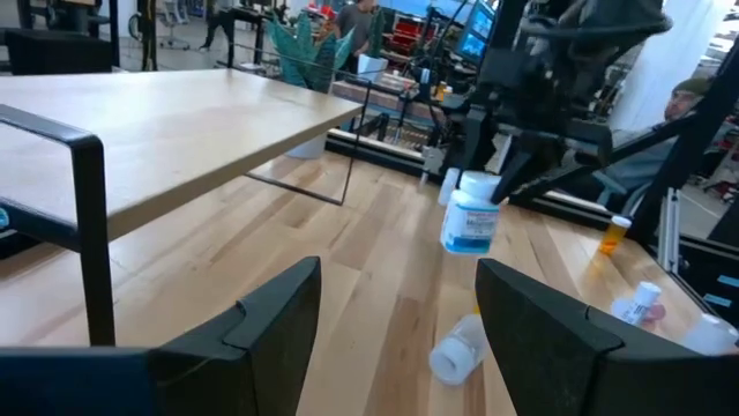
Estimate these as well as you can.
As the camera sees it, are both 'the gripper isn't right of the white bottle at pixel [470, 218]' and 'the white bottle at pixel [470, 218] isn't left of the gripper' true? Yes
Moving your eyes upward from the bottom of the picture, which do you hit first: the round white cap at pixel [453, 356] or the white bottle at pixel [470, 218]? The round white cap
